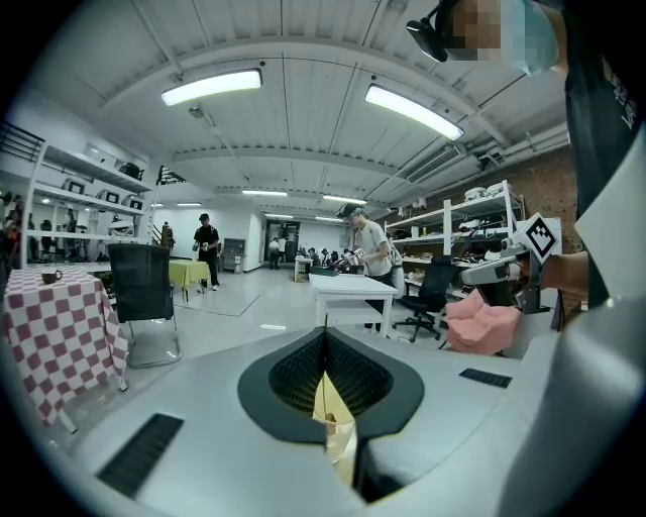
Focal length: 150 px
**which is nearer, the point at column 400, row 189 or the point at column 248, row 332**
point at column 248, row 332

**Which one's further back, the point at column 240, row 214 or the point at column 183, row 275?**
point at column 240, row 214

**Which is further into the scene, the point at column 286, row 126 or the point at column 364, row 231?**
point at column 286, row 126

